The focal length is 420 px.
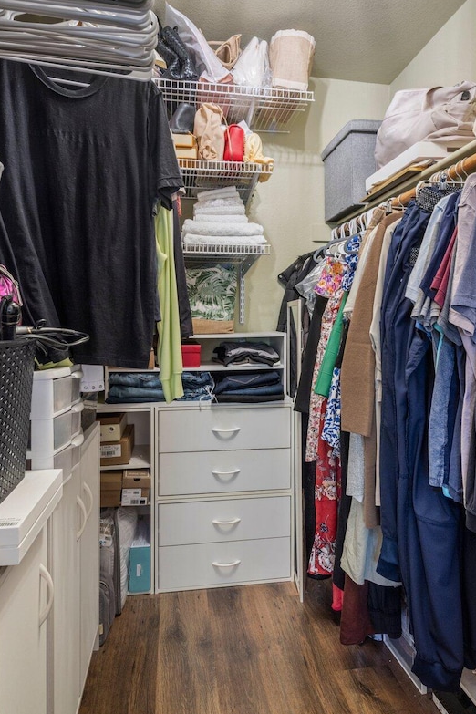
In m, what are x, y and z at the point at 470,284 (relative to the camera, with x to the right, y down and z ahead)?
(0.49, -0.15, 0.89)

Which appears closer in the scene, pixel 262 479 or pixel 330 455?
pixel 330 455

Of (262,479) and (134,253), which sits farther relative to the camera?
(262,479)

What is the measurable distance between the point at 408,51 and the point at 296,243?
1.06m

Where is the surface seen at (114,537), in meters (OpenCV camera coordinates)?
(-0.51, 0.75, 1.78)

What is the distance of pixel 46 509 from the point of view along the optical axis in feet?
2.66

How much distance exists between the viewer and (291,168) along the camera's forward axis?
2.33m

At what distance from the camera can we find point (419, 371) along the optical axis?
3.63ft

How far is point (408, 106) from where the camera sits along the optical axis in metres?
1.60

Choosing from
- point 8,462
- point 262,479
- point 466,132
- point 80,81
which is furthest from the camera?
point 262,479

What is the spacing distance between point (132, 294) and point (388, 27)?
1.87 m

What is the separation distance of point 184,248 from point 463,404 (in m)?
1.33

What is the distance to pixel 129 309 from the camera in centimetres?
105

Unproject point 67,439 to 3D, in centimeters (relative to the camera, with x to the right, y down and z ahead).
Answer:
(-43, 21, 109)

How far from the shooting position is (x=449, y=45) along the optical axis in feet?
6.06

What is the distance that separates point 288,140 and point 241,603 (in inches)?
92.4

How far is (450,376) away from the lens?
100 cm

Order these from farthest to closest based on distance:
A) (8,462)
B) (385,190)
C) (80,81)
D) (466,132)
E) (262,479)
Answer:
1. (262,479)
2. (385,190)
3. (466,132)
4. (80,81)
5. (8,462)

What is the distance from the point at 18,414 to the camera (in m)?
0.77

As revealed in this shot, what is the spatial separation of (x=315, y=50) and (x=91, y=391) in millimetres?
1995

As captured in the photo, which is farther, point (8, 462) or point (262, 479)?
point (262, 479)

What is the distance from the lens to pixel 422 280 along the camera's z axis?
1029mm

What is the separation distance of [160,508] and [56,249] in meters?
1.33
